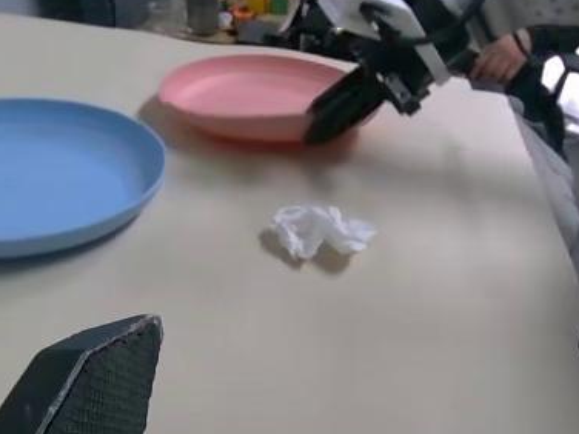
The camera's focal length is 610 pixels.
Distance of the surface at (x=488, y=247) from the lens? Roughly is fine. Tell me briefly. That's 401 mm.
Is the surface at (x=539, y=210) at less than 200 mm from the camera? no
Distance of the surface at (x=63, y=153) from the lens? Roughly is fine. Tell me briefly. 450 mm, roughly.
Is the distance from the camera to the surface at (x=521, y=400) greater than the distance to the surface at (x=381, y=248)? no
